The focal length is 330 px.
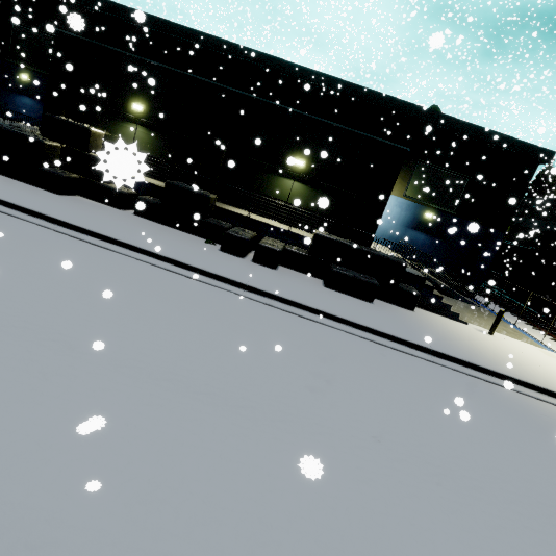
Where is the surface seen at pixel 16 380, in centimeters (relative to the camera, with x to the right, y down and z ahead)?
(-339, 132, 452)

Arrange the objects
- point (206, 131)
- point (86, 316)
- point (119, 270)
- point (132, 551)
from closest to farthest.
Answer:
1. point (132, 551)
2. point (86, 316)
3. point (119, 270)
4. point (206, 131)

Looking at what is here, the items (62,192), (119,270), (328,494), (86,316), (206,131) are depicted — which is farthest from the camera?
(206,131)

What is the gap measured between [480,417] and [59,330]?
8.78m

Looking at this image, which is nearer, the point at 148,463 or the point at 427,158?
the point at 148,463

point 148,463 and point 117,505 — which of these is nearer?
point 117,505

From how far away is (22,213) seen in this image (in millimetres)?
10427

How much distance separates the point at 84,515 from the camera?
10.9 feet

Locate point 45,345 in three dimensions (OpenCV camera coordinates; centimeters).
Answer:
(-358, 102, 534)

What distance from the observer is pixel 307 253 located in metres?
13.9

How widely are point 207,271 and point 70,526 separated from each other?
24.7 feet

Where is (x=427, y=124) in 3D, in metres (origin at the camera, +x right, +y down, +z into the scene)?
(9.99, -10.27, 21.37)

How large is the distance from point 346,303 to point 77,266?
26.9ft

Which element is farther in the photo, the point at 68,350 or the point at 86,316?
the point at 86,316

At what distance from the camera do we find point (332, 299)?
38.5 ft

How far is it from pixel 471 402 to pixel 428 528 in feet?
15.5

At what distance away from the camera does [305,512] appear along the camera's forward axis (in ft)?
13.3

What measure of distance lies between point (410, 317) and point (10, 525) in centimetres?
1236

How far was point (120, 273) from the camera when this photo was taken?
8.77 metres

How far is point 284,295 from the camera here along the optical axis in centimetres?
1036

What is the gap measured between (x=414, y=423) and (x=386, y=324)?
15.6 ft

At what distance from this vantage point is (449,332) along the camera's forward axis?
12.5m

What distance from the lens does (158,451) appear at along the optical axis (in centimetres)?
419
